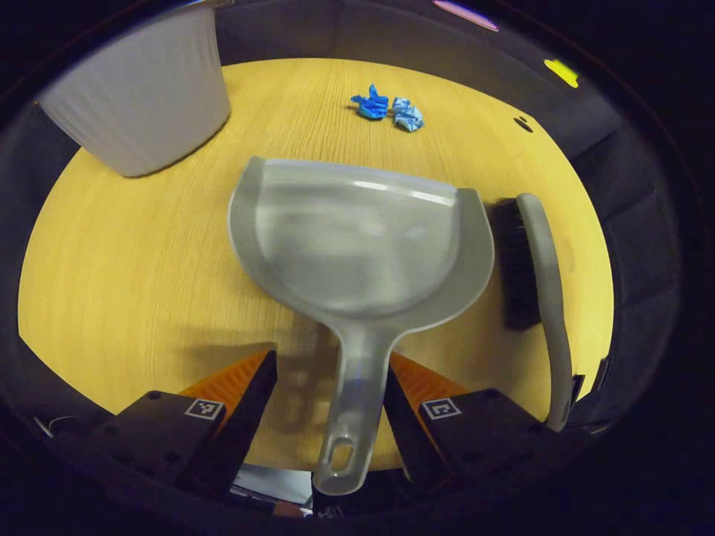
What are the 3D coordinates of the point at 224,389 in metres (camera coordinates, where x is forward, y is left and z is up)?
(0.084, 0.059, -0.064)

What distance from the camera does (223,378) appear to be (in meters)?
0.092

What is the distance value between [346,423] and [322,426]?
0.086m

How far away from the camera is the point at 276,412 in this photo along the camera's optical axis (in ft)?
0.470

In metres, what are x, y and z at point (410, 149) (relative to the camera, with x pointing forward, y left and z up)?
(0.226, -0.063, 0.145)

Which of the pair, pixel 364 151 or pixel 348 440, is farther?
pixel 364 151

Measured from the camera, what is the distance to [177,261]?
154 mm

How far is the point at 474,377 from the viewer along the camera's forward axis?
179mm

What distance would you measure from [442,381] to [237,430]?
0.097m

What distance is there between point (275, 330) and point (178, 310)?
83 millimetres

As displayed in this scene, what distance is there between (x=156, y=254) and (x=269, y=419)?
0.607 feet

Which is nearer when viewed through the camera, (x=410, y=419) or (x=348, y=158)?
(x=410, y=419)

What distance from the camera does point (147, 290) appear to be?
5.61 inches

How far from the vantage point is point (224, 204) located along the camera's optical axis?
17.2cm

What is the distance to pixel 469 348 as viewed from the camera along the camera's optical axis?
0.183 m

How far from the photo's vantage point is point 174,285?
0.490 feet

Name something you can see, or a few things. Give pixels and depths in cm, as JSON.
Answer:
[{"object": "dustpan", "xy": [359, 237], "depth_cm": 16.7}, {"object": "tabletop", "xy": [143, 260], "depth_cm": 14.7}]
